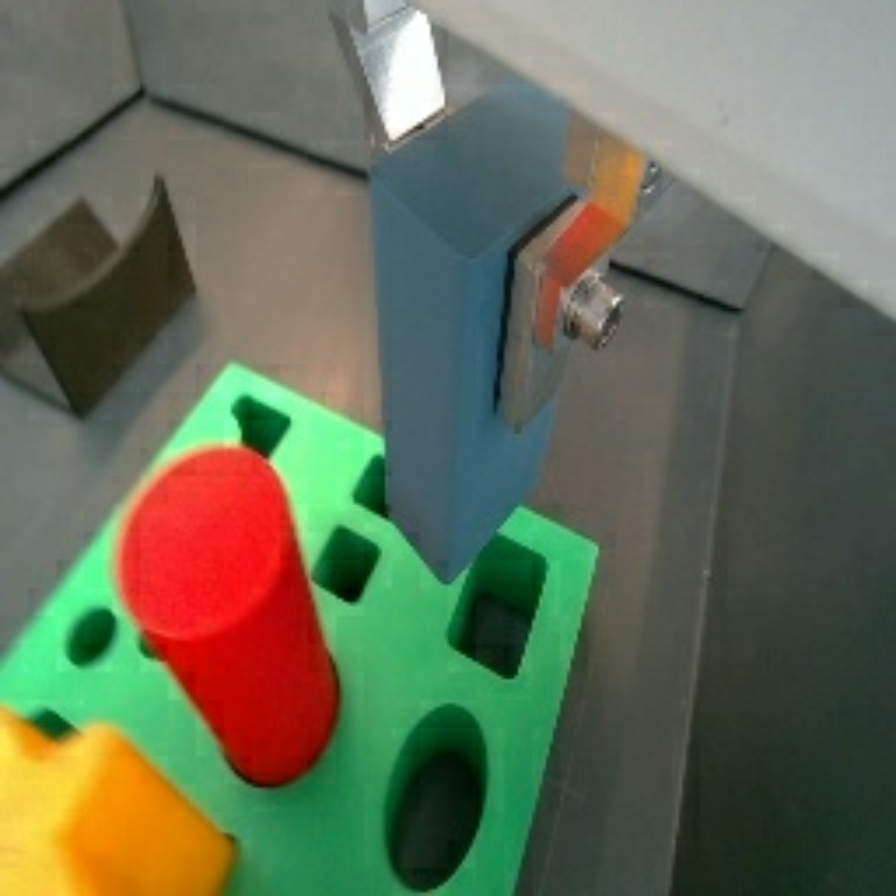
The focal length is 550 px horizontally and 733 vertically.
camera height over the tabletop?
It's 283 millimeters up.
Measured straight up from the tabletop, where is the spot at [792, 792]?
Its height is 61 millimeters.
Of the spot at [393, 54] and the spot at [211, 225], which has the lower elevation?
It's the spot at [211, 225].
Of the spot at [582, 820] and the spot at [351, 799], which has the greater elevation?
The spot at [351, 799] is higher.
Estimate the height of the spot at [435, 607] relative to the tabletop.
Its height is 49 millimeters.
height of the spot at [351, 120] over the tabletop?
Its height is 28 millimeters.
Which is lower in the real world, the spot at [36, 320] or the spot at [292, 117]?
It's the spot at [292, 117].
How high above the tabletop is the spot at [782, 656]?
It's 54 millimeters up.
